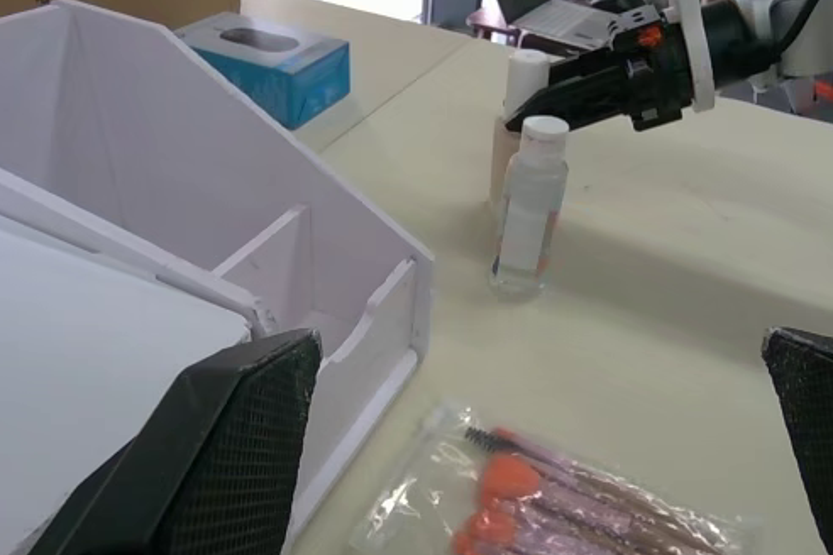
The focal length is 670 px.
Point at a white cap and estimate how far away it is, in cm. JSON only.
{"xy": [542, 131], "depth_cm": 31.9}
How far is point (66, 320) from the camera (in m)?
0.163
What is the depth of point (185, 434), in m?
0.066
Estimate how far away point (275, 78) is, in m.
0.479
